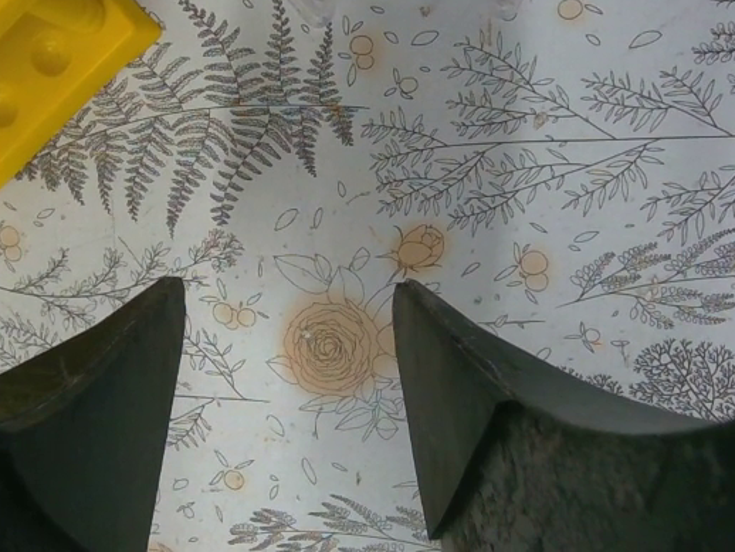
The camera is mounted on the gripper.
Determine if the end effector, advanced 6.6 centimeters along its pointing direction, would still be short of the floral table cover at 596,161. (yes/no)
yes
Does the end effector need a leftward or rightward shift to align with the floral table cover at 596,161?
right
